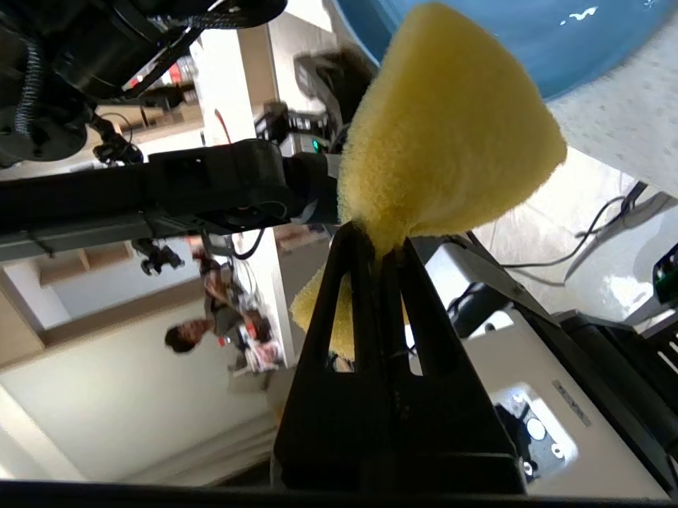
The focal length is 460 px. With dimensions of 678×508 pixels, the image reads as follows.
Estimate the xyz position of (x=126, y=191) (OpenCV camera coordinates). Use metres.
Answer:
(-0.211, -0.062, 0.444)

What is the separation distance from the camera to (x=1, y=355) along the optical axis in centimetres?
294.9

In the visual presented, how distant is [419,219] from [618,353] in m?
0.47

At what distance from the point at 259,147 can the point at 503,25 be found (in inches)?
10.98

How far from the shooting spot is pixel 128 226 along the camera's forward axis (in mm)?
446

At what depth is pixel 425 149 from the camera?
11.4cm

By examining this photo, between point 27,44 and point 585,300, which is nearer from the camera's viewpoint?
point 27,44

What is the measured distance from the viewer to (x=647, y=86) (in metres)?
0.23

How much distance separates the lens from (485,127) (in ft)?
0.39

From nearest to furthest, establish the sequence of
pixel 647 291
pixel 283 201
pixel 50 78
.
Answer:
pixel 50 78 → pixel 283 201 → pixel 647 291

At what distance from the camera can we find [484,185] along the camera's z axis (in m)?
0.12

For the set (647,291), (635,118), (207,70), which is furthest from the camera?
(207,70)

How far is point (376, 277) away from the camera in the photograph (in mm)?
108

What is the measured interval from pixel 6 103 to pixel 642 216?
3.474 ft

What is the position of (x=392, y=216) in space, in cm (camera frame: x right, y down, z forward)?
(1.3, -0.9, 11.5)

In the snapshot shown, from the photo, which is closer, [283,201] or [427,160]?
[427,160]

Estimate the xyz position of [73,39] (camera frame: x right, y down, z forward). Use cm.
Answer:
(-16.6, -13.5, 27.8)

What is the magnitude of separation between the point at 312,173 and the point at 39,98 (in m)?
0.27

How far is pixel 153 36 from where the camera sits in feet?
0.92

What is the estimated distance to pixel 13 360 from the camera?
3.00 metres

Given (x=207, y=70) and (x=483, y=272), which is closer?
(x=483, y=272)

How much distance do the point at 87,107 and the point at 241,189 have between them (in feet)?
0.55

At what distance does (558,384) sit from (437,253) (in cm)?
16.5
